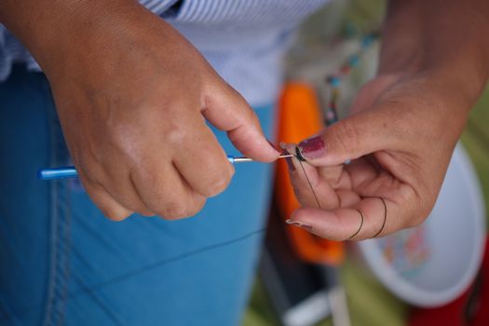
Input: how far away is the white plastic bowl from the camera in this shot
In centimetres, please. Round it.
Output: 52cm
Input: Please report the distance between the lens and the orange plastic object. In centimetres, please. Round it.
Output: 52cm
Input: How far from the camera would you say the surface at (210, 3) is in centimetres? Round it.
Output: 28cm
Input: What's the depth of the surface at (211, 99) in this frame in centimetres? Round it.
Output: 23cm
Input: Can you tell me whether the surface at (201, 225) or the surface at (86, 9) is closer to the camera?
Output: the surface at (86, 9)
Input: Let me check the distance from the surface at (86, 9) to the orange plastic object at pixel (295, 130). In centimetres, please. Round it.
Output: 31cm
